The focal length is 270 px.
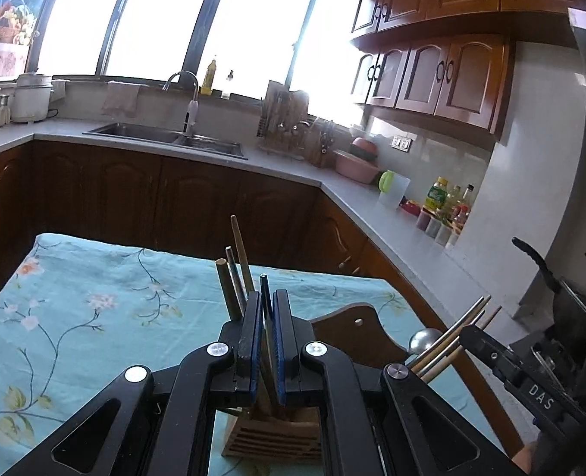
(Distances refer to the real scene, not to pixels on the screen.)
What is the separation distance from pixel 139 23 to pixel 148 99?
0.648m

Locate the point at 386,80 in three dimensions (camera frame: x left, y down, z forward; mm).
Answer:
(-537, -853, 1217)

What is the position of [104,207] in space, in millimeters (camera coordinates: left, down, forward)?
(851, -136, 989)

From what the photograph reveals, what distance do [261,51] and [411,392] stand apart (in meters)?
1.909

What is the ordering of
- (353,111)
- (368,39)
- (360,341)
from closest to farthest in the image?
(360,341)
(368,39)
(353,111)

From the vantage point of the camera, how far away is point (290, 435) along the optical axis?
0.162 meters

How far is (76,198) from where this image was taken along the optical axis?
3.019 feet

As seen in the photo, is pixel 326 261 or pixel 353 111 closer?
pixel 326 261

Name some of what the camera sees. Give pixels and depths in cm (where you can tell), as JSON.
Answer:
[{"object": "dark chopstick", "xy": [264, 292]}, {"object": "slatted wooden utensil holder", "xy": [272, 435], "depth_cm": 16.2}, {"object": "sink", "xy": [167, 135], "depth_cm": 126.2}, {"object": "blue floral tablecloth", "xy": [74, 327], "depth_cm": 24.2}]

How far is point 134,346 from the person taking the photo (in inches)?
10.57

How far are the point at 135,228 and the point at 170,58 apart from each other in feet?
3.827

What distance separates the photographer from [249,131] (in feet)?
5.045

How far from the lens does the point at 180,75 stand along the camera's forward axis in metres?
1.283

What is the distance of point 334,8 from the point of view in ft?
4.581

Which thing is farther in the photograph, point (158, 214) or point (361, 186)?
point (361, 186)

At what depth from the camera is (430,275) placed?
0.634 meters

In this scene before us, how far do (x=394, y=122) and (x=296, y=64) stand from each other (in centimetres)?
77.3

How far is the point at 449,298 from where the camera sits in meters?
0.549
